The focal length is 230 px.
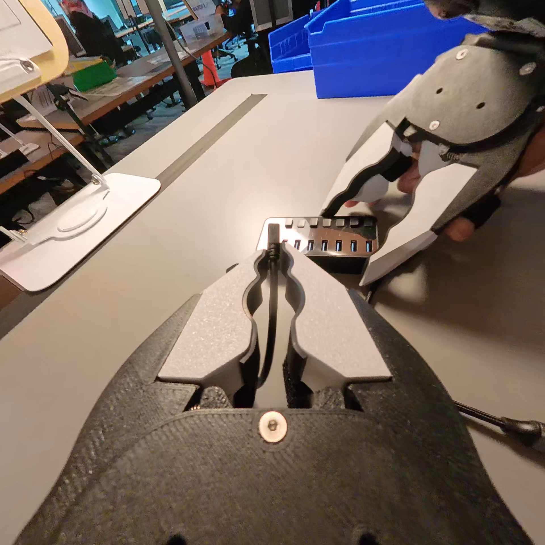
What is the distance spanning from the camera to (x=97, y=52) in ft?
8.83

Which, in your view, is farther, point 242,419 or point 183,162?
point 183,162

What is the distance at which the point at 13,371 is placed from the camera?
0.718ft

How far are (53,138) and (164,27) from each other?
1252mm

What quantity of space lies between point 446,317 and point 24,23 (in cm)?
55.5

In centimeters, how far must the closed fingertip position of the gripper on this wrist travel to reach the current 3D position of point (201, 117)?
51.8

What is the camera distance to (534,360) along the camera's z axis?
14.3cm

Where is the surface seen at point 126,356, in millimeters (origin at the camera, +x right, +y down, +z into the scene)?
(-130, 75, 204)

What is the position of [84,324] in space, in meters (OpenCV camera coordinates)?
(-0.194, 0.054, 0.235)

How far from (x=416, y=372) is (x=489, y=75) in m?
0.18

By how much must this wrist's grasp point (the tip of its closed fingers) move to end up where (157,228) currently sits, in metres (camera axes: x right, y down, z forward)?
(-0.153, -0.043, 0.153)

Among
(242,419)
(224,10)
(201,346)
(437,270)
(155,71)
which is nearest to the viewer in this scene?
(242,419)

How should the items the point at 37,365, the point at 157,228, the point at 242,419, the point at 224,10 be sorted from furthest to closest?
1. the point at 224,10
2. the point at 157,228
3. the point at 37,365
4. the point at 242,419

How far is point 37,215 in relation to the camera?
1.95 m

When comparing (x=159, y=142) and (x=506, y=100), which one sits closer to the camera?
(x=506, y=100)

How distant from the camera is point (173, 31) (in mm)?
3305

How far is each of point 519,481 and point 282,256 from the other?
0.17 metres

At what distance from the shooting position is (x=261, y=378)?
0.557 feet

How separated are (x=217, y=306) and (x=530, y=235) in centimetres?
26.3

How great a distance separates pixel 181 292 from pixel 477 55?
280mm

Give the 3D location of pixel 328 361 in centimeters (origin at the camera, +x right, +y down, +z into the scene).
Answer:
(1.7, 2.7, 6.8)

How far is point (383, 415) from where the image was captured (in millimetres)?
56

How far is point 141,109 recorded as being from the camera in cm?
151.2

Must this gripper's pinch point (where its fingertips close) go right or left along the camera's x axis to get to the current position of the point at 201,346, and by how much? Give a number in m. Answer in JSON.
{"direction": "left", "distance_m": 0.023}

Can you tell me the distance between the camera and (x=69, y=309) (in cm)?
25.1

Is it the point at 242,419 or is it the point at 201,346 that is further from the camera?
the point at 201,346

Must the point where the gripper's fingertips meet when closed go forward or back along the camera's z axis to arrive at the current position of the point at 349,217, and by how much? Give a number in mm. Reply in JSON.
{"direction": "forward", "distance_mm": 60}
